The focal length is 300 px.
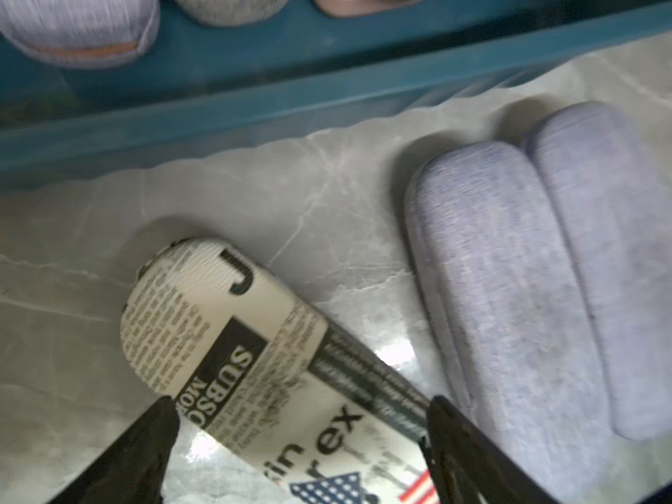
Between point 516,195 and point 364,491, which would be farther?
point 516,195

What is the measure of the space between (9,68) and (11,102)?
0.045ft

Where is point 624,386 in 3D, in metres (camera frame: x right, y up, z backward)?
(0.132, -0.058, -0.156)

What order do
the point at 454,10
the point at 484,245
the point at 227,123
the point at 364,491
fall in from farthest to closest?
the point at 454,10 → the point at 484,245 → the point at 364,491 → the point at 227,123

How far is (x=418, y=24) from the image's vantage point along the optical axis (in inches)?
6.28

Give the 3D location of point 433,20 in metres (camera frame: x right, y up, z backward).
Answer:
(0.050, 0.115, -0.162)

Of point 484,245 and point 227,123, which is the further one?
point 484,245

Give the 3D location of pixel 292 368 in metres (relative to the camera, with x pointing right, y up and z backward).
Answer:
(-0.016, -0.039, -0.104)

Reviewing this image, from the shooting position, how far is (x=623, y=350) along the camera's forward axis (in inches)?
6.05

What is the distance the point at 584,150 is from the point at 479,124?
0.156 feet

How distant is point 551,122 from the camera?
153mm

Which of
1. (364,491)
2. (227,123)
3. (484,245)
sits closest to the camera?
(227,123)

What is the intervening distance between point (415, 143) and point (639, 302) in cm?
12.2

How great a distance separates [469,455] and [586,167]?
135mm

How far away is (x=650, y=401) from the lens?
159mm

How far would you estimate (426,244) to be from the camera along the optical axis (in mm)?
139

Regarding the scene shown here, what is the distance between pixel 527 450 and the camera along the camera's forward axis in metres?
0.138

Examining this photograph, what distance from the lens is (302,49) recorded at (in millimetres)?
143

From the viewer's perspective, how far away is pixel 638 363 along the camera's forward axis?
15.5 centimetres

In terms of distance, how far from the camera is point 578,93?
192 mm

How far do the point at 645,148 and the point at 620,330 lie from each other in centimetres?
8.1

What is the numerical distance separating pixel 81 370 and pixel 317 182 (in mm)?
135

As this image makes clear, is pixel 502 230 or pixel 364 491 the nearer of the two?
pixel 364 491
